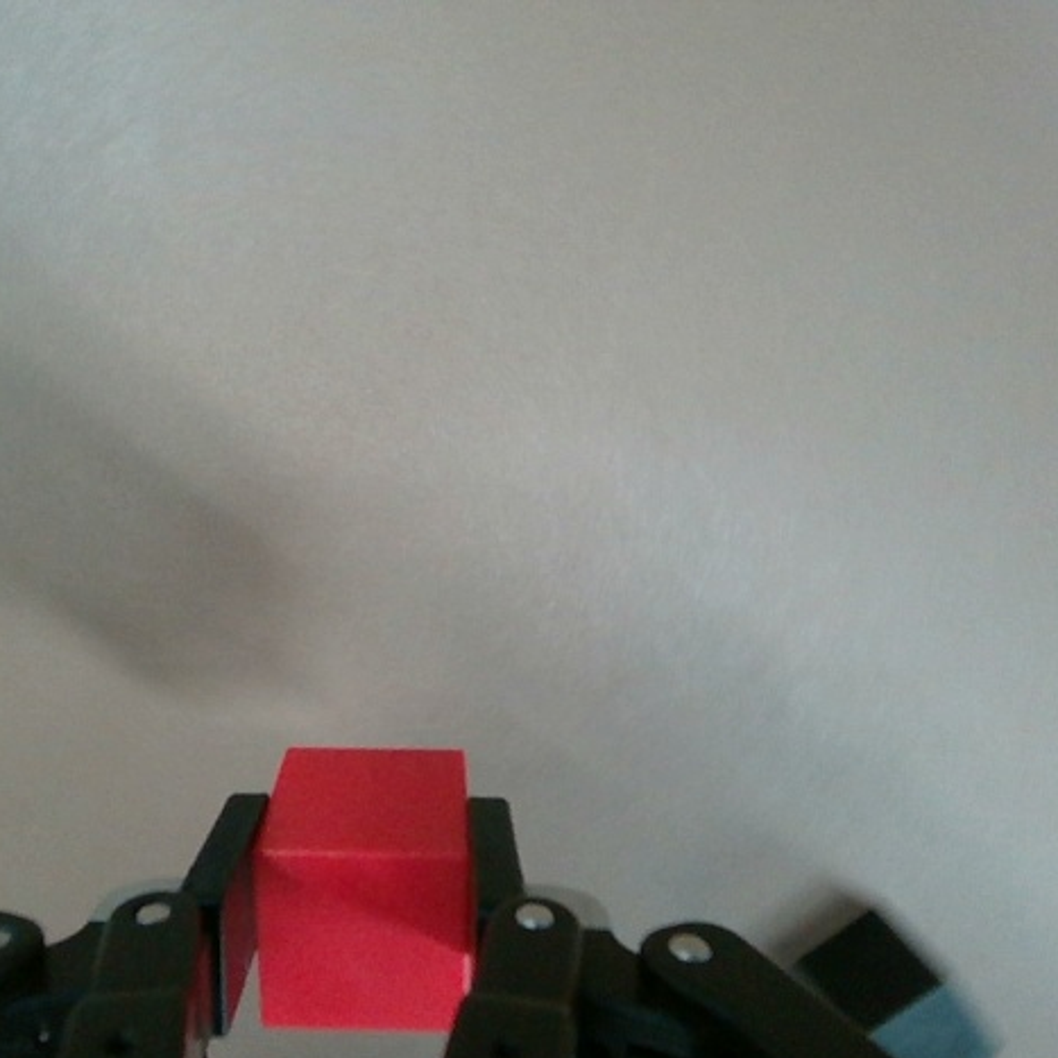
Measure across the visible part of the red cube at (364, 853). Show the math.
Actual size: about 4.7 cm
Opposite edges: (364, 751), (364, 1029)
Size in the image = 1029 - 751 = 278 px
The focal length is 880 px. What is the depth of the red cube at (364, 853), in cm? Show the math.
Depth = focal length * actual size / size in the image = 880 * 4.7 / 278 = 14.9 cm
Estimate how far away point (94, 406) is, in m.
0.220
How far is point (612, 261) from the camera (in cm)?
22.5
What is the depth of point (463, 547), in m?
0.240
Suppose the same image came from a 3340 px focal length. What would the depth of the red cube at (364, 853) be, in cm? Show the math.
Depth = focal length * actual size / size in the image = 3340 * 4.7 / 278 = 56.5 cm
